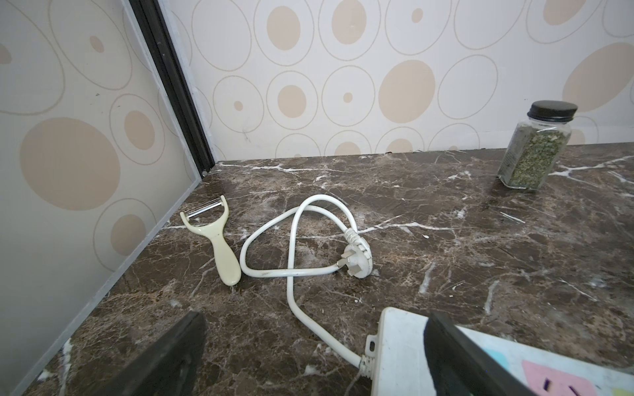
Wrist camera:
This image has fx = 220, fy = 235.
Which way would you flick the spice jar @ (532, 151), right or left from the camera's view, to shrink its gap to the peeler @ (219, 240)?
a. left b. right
a
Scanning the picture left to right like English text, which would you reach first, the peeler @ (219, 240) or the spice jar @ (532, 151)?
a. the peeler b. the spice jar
a
